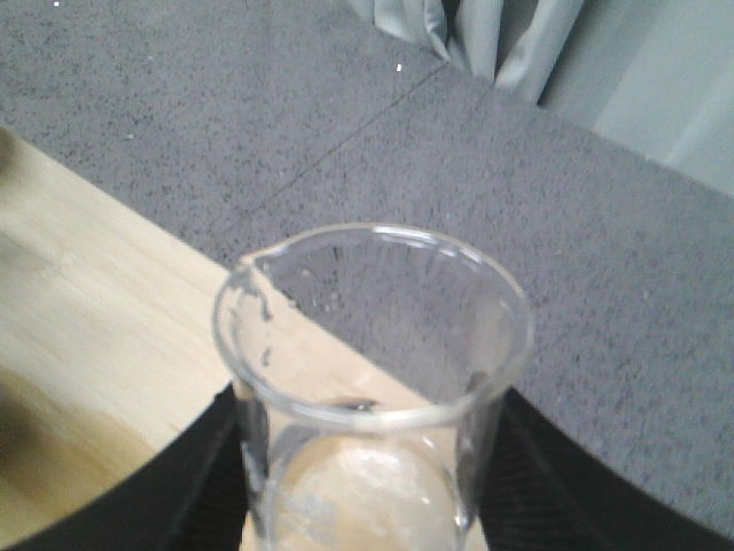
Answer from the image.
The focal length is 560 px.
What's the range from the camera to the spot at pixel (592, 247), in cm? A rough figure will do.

36 centimetres

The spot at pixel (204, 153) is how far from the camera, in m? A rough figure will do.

0.35 metres

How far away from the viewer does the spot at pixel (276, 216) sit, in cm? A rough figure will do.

32 centimetres

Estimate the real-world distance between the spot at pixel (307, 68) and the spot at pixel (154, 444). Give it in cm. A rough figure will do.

33 centimetres

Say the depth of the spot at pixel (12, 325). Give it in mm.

227 millimetres

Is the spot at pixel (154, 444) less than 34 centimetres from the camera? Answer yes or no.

yes

